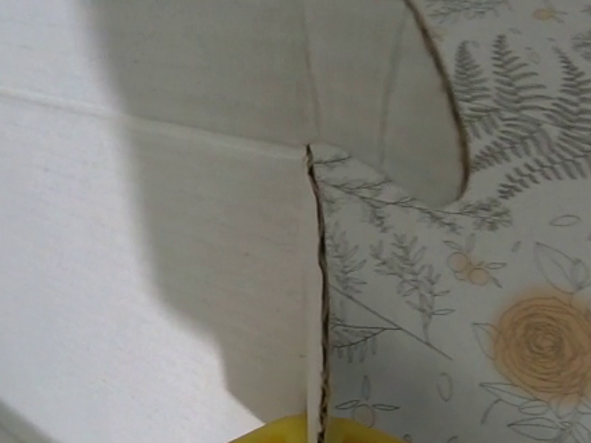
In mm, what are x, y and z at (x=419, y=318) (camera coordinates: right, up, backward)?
(52, -41, -218)

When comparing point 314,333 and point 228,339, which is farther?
point 228,339

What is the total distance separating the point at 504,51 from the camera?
0.283m

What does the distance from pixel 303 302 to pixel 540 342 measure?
162 mm

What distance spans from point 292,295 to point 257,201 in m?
0.015

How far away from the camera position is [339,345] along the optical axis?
218 millimetres

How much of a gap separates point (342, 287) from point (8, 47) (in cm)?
16.5

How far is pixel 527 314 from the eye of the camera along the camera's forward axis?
8.25 inches

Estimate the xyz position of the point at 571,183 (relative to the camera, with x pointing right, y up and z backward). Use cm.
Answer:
(12.5, 1.7, -23.5)

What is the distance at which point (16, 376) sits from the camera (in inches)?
7.31

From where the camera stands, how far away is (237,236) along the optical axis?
0.267ft

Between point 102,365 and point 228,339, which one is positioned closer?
point 228,339

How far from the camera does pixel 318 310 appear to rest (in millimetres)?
72

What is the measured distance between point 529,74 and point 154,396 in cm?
24.3

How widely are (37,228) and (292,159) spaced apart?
0.083 metres

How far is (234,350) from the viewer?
0.314 ft

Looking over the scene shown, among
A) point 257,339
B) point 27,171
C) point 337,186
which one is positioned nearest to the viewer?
point 257,339

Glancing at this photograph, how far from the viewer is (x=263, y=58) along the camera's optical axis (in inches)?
2.52

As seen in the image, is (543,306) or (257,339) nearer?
(257,339)

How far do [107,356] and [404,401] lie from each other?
0.391 feet

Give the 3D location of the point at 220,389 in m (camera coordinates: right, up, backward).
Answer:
(-0.015, -0.034, -0.105)

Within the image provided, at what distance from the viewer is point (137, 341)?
0.391ft

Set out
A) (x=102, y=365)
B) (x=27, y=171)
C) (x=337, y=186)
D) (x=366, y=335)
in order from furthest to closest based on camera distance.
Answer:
(x=337, y=186), (x=366, y=335), (x=102, y=365), (x=27, y=171)
